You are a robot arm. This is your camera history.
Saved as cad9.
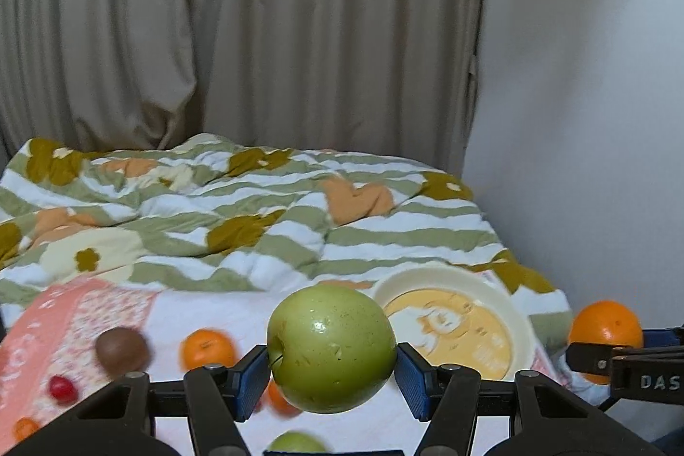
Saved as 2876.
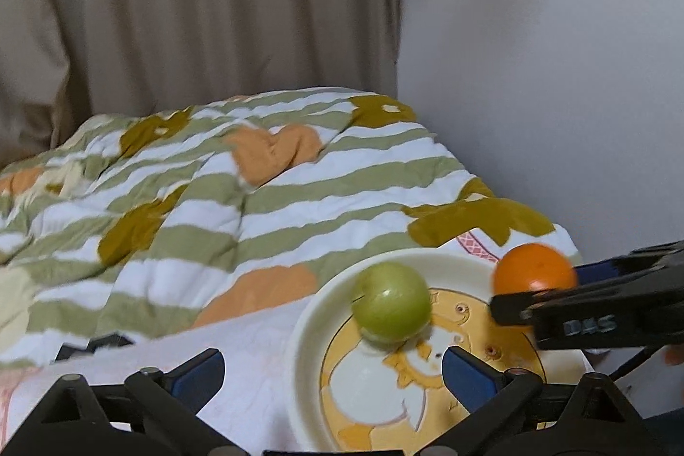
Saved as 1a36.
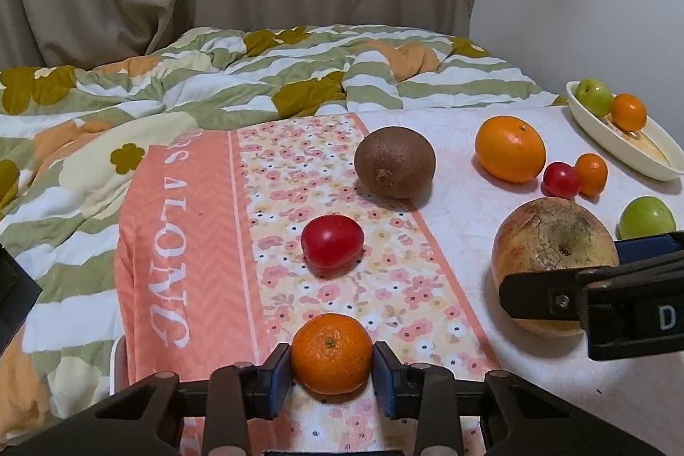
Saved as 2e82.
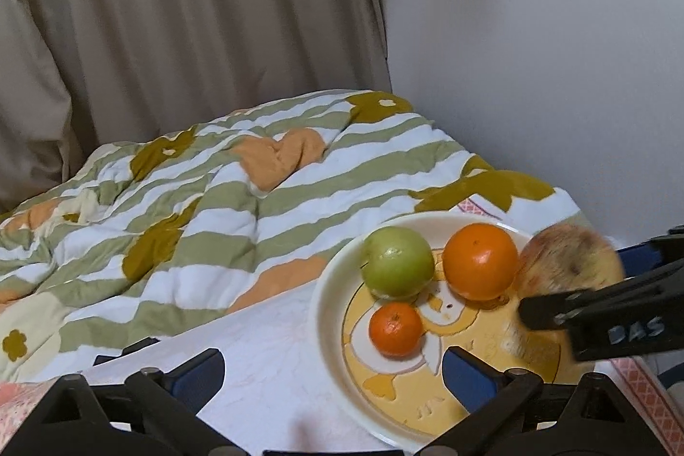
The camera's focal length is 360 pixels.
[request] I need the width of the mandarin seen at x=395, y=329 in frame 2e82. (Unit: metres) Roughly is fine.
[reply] 0.04
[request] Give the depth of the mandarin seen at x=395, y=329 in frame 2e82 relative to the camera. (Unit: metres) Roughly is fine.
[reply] 0.22
